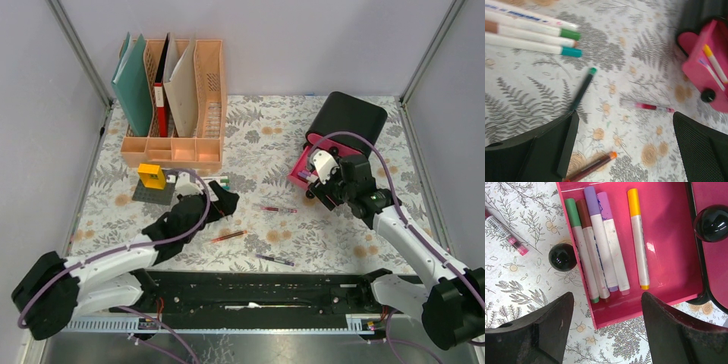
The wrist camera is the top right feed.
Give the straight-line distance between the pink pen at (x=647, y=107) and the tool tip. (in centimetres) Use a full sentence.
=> From the end effector fingertips to the pink pen at (x=647, y=107) it is 17 centimetres.
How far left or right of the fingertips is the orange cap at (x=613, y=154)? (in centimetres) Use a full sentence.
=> The side offset from the fingertips to the orange cap at (x=613, y=154) works out to 2 centimetres left.
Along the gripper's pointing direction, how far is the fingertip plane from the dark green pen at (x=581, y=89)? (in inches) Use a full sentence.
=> The remaining forward travel before the fingers are even with the dark green pen at (x=581, y=89) is 3 inches.
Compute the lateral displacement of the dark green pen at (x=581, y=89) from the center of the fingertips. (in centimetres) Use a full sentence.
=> The off-center distance of the dark green pen at (x=581, y=89) from the gripper centerline is 6 centimetres left.
